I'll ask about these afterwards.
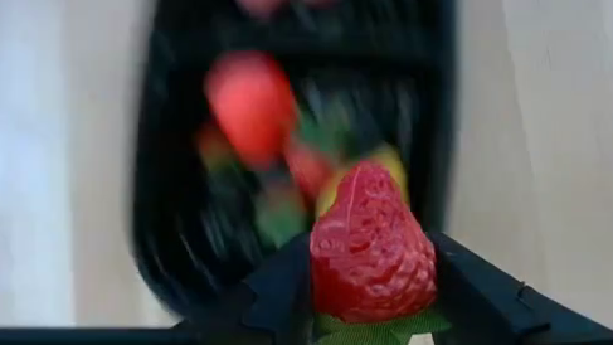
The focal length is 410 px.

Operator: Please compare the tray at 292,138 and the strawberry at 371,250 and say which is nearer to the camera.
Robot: The strawberry
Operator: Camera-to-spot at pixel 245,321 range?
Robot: 2.4 in
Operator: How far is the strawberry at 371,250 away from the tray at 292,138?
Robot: 4.9 in
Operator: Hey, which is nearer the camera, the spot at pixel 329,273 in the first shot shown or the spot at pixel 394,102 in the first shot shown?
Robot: The spot at pixel 329,273 in the first shot shown
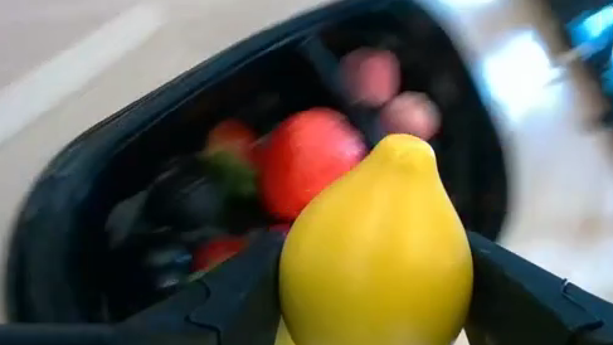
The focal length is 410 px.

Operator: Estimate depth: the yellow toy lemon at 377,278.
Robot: 3.0 in
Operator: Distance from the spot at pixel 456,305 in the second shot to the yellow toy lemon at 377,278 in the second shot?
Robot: 0.7 in
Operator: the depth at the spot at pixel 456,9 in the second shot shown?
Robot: 13.3 in
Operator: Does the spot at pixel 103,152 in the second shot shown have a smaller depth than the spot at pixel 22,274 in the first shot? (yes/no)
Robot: Yes
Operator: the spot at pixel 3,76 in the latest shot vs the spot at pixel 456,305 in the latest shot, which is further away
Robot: The spot at pixel 3,76 in the latest shot
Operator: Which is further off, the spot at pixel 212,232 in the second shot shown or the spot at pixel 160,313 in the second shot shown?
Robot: The spot at pixel 212,232 in the second shot shown
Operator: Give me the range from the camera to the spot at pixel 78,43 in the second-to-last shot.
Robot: 10.5 in
